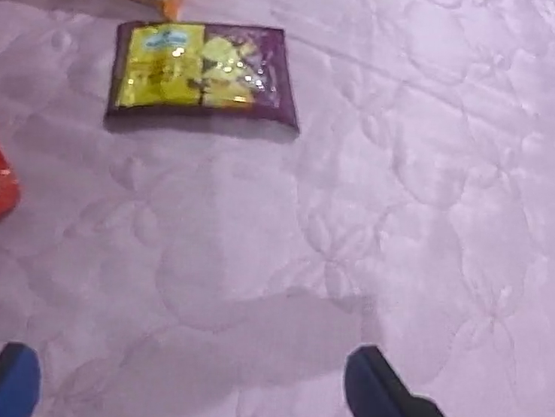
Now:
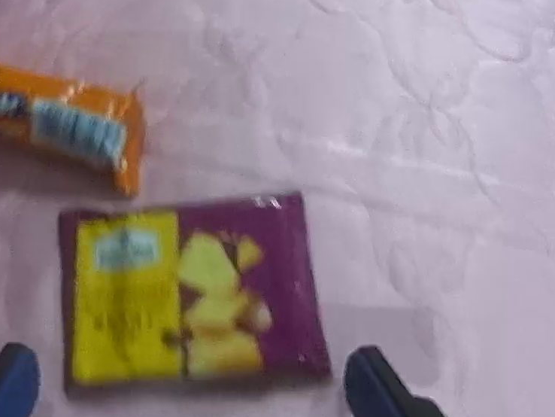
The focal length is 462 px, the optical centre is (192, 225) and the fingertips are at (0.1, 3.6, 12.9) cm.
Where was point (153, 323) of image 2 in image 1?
[183, 74]
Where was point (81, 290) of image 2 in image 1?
[130, 62]
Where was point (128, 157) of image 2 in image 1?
out of view
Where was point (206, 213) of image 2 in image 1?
[223, 27]
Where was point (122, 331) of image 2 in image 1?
[159, 78]
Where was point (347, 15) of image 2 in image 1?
out of view
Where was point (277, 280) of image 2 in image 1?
[265, 64]
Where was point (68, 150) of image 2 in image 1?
out of view
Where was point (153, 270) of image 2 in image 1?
[185, 49]
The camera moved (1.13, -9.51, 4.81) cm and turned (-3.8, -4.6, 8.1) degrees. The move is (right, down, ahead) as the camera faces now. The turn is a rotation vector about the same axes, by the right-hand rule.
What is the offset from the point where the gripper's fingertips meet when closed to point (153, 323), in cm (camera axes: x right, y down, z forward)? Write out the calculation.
In image 1: (183, 74)
Lens distortion: small
With the camera's turn undone = (183, 74) rotated by (3.8, 4.6, -8.1) degrees = (196, 40)
Disparity in y = 40 - 323 = -283 px
Pixels from centre = 40 - 225 = -185 px
Depth = (focal length * move down - pixels from centre * move ahead) / disparity = (462 * (-9.51) - (-185) * 4.81) / (-283) = (-4393.62 - (-889.85)) / (-283) = -3503.77 / (-283) = 12.4 cm
Right of the camera = (x - centre x) * depth / focal length = (153 - 192) * 12.4 / 462 = -1.0 cm
Down from the camera = (y - centre y) * depth / focal length = (323 - 225) * 12.4 / 462 = 2.6 cm
Offset = (right, down, depth) - fingertips = (-1.0, 2.6, 12.4) - (0.1, 3.6, 12.9) = (-1.1, -1.0, -0.5) cm
Between the fingers? maybe
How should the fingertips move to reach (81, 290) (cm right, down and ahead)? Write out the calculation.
In image 1: (130, 62)
Lens distortion: small
With the camera's turn undone = (130, 62) rotated by (3.8, 4.6, -8.1) degrees = (141, 37)
Disparity in y = 37 - 290 = -253 px
Pixels from centre = 37 - 225 = -188 px
Depth = (focal length * move down - pixels from centre * move ahead) / disparity = (462 * (-9.51) - (-188) * 4.81) / (-253) = (-4393.62 - (-904.28)) / (-253) = -3489.34 / (-253) = 13.8 cm
Right of the camera = (x - centre x) * depth / focal length = (81 - 192) * 13.8 / 462 = -3.3 cm
Down from the camera = (y - centre y) * depth / focal length = (290 - 225) * 13.8 / 462 = 1.9 cm
Offset = (right, down, depth) - fingertips = (-3.3, 1.9, 13.8) - (0.1, 3.6, 12.9) = (-3.4, -1.7, 0.9) cm
Between the fingers? maybe
